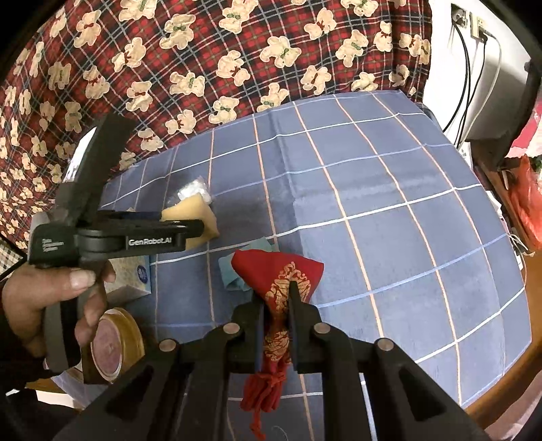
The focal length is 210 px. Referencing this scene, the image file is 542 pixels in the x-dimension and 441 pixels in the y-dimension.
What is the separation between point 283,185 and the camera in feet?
0.923

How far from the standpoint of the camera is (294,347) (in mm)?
73

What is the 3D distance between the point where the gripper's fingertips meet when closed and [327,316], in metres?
0.098

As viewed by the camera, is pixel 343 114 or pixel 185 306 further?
pixel 343 114

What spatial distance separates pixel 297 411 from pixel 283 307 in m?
0.156

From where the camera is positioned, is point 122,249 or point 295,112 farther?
point 295,112

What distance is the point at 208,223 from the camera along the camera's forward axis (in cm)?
24.1

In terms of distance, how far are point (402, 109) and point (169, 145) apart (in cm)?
52.1

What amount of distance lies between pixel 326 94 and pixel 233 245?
1.223 feet

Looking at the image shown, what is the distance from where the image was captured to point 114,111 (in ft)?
0.900

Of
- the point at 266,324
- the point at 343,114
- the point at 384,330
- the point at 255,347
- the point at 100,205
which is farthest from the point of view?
the point at 100,205

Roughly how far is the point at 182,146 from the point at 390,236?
0.428m

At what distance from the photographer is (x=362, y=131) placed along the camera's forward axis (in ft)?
0.983

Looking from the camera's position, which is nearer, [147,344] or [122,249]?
[122,249]

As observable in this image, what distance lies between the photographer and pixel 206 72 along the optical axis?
0.940 ft

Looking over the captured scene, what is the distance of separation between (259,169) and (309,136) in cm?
10.5

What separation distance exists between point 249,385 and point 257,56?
0.455 metres

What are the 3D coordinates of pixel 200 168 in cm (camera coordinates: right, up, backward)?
(-13.2, 11.7, -34.5)

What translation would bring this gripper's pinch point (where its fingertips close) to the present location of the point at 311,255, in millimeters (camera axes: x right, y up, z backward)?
(42, 11, -100)

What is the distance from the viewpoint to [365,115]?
31.8 cm

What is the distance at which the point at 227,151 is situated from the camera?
348 mm

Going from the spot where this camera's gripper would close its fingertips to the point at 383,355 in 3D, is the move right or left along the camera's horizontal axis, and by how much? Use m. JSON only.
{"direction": "right", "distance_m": 0.040}

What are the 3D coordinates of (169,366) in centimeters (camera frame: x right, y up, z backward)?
(-3.6, -4.6, -5.4)

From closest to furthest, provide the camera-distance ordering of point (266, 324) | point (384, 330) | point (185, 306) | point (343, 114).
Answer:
point (266, 324) < point (384, 330) < point (185, 306) < point (343, 114)

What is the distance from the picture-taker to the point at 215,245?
26.5 centimetres

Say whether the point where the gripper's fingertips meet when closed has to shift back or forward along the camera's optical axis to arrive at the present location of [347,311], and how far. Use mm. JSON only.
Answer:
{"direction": "forward", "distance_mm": 64}

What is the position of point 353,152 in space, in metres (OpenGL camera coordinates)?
(0.121, 0.122, -0.282)
